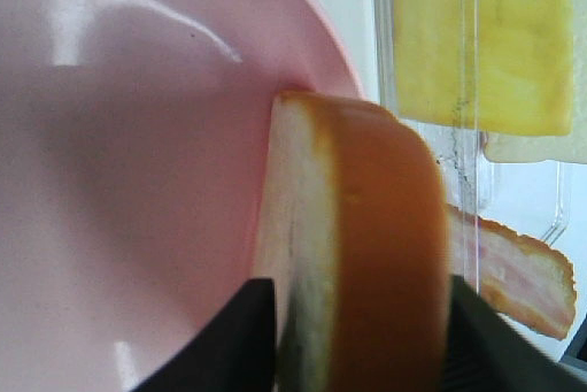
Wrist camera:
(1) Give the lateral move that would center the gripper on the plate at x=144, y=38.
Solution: For the plate at x=144, y=38: 5.8 cm to the left.
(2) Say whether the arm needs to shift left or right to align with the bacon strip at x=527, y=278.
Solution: Right, I think.
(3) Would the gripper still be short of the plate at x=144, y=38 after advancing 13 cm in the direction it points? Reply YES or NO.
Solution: NO.
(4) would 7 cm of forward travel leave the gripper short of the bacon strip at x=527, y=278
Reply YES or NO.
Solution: YES.
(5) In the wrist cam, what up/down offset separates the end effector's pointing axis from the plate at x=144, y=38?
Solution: A correction of 4.9 cm up.
